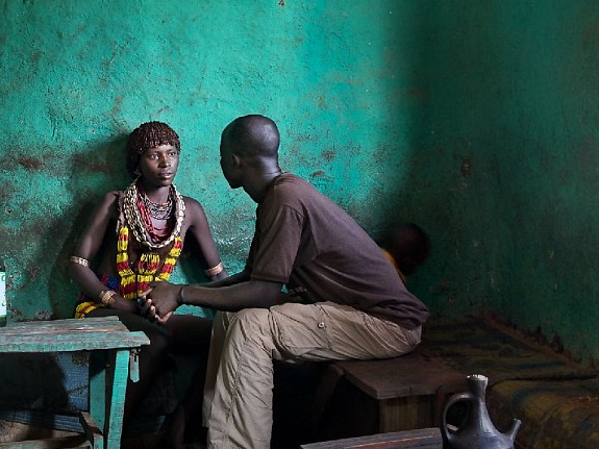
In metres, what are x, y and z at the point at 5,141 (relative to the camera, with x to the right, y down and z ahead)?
(-1.21, -0.34, 4.19)

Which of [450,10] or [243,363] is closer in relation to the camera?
[243,363]

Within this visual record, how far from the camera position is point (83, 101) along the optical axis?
14.0 feet

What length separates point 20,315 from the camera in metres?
4.28

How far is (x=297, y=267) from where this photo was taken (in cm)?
397

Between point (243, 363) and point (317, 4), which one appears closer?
point (243, 363)

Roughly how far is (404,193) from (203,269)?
3.14 ft

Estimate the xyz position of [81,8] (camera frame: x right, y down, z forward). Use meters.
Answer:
(-0.90, -0.90, 4.23)

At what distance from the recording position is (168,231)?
4258 mm

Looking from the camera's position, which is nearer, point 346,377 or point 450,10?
point 346,377

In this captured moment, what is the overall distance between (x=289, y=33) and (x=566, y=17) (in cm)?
111

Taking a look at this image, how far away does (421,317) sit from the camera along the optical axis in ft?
13.4

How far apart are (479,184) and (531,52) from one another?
25.4 inches

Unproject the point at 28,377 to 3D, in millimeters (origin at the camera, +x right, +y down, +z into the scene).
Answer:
(-1061, 606, 4001)

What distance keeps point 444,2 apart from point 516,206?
38.2 inches

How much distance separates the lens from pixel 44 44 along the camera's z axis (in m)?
4.19

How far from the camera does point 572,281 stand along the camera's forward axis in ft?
13.3

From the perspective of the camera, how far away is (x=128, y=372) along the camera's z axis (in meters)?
3.67

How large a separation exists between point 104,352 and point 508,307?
5.54 feet

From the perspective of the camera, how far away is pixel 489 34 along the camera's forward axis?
4517 mm

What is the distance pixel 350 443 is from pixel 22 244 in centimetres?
199
